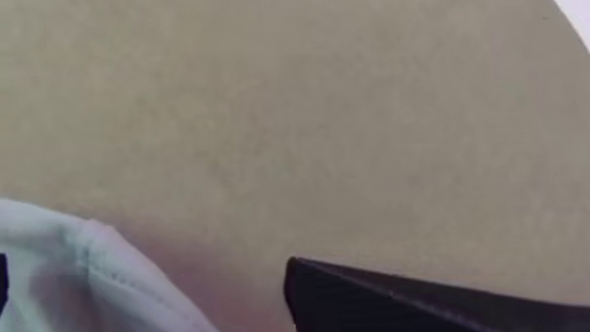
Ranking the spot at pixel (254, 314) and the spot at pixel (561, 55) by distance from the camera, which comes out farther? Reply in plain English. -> When the spot at pixel (254, 314) and the spot at pixel (561, 55) are compared by camera distance, the farther is the spot at pixel (561, 55).
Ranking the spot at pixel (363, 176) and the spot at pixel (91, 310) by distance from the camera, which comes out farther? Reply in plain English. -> When the spot at pixel (363, 176) and the spot at pixel (91, 310) are compared by camera distance, the farther is the spot at pixel (363, 176).
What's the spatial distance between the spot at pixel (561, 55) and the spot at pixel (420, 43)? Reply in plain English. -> distance from the spot at pixel (561, 55) to the spot at pixel (420, 43) is roughly 2.7 in
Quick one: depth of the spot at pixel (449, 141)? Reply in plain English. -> Relative to the camera, the spot at pixel (449, 141) sits at a depth of 6.4 in.
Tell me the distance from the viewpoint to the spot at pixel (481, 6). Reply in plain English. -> Along the camera's viewing axis, the spot at pixel (481, 6) is 7.2 in out.
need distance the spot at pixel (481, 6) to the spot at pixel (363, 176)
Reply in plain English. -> The Euclidean distance from the spot at pixel (481, 6) to the spot at pixel (363, 176) measures 3.3 in.
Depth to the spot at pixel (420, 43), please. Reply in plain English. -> The spot at pixel (420, 43) has a depth from the camera of 6.7 in.
